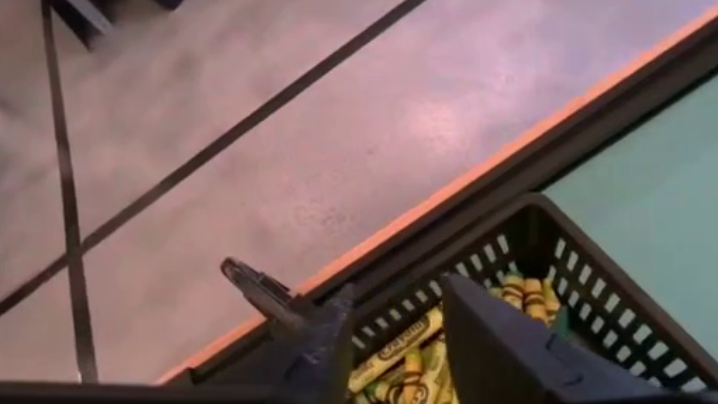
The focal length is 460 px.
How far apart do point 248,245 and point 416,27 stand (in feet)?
2.872

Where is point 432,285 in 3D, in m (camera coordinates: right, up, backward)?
(0.031, -0.035, -0.193)

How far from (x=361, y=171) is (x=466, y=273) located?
3.622ft

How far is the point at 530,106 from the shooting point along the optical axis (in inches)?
47.24

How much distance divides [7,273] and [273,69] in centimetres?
128.2

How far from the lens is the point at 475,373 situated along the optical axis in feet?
0.263

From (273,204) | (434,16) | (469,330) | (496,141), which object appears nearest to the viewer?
(469,330)

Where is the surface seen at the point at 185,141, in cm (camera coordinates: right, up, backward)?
(-63.8, 22.1, -165.5)

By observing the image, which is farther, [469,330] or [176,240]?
[176,240]

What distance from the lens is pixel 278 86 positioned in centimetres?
160.5

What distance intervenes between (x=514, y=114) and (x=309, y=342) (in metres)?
1.230

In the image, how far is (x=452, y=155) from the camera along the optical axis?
121.1 centimetres

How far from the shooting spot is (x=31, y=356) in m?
1.417

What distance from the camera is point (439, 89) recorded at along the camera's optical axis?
133.4 centimetres

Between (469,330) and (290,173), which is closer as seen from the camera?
(469,330)

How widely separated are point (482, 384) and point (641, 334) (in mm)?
150

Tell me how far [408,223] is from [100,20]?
2633 mm

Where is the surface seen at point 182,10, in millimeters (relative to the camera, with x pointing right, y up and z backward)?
(-841, 908, -2159)

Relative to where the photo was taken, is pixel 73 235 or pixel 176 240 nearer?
pixel 176 240

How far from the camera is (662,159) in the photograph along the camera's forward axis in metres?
0.226

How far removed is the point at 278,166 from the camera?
1415 mm

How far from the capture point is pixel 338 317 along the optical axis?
0.262 feet

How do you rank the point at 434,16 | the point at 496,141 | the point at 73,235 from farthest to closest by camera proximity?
the point at 73,235
the point at 434,16
the point at 496,141
